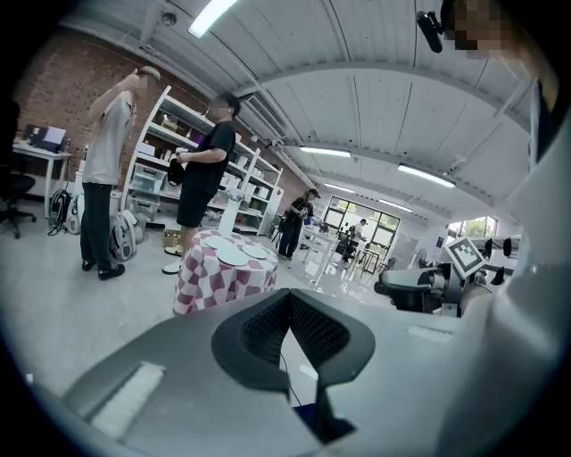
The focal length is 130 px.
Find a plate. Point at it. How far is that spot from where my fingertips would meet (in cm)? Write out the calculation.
Where the fingertips would meet: at (296, 288), depth ≈ 11.0 cm
Plate: at (254, 251), depth ≈ 77.0 cm
Ahead = object depth - fingertip depth = 77.0 - 11.0 = 66.0 cm
Right of the fingertips ≈ -19.6 cm
Down from the fingertips ≈ 9.2 cm
Total distance = √(ahead² + right² + down²) = √(66.0² + (-19.6)² + 9.2²) = 69.5 cm
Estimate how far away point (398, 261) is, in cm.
449.2
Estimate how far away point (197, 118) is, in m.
1.458
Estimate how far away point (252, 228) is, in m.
3.590
